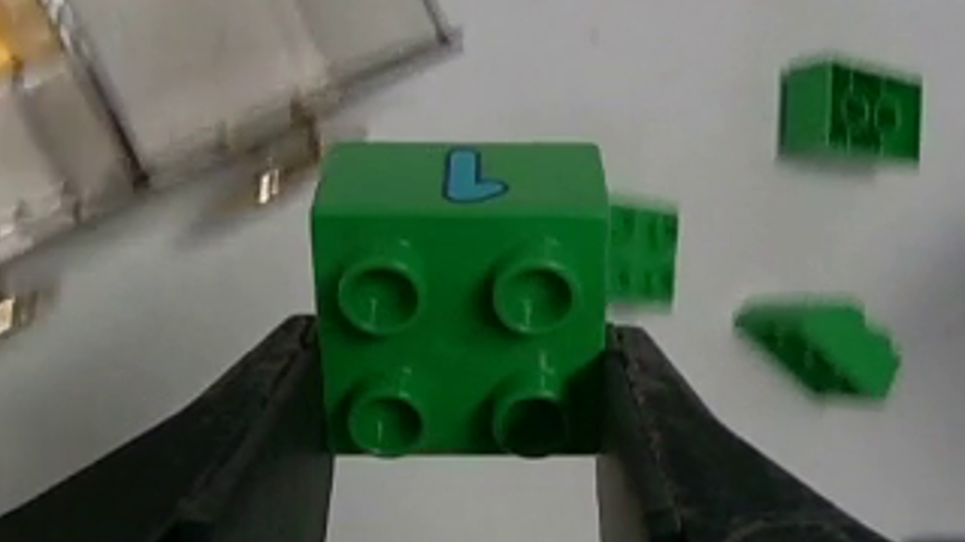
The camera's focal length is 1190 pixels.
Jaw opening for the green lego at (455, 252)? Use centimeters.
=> 3.1
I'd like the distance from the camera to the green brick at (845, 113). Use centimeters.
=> 40.1
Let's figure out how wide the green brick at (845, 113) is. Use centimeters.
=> 3.2
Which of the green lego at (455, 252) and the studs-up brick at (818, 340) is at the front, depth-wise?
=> green lego
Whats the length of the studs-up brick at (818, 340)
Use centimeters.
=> 4.8
